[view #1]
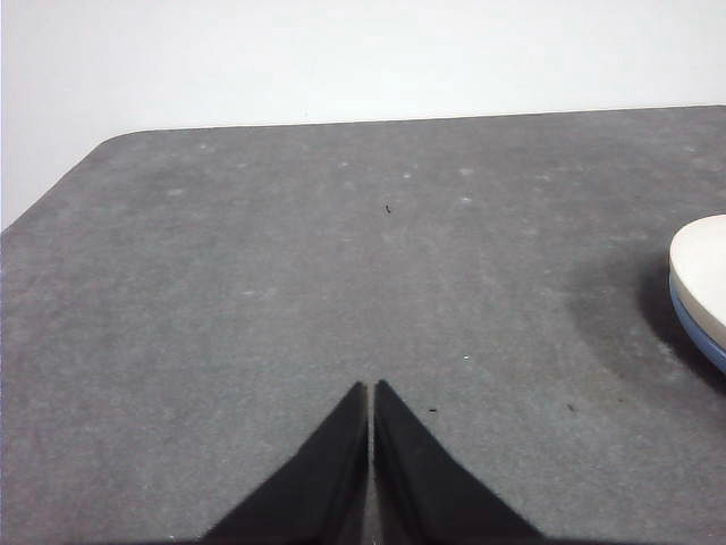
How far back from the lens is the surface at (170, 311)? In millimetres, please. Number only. 350
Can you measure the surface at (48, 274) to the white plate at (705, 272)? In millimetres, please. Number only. 470
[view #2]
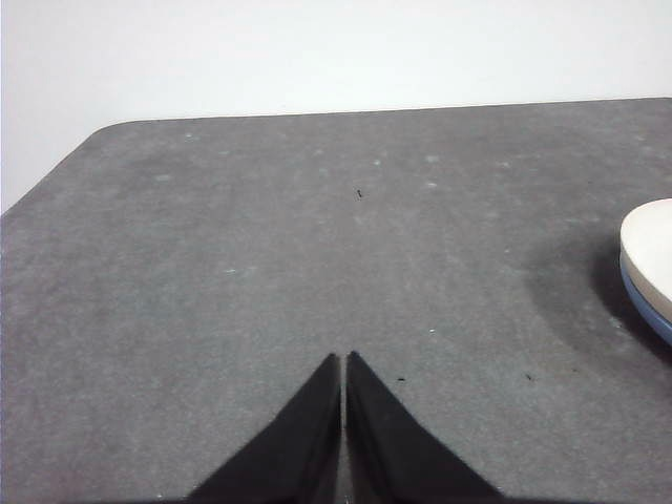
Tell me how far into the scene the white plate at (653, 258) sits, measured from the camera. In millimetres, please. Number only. 346
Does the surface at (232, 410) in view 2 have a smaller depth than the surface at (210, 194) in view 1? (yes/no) Yes
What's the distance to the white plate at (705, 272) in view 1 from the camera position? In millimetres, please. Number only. 348
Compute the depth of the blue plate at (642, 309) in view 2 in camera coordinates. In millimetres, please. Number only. 293
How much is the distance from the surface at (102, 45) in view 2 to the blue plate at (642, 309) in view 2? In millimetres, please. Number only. 677
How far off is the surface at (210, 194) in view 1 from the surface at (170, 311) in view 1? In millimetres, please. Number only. 197
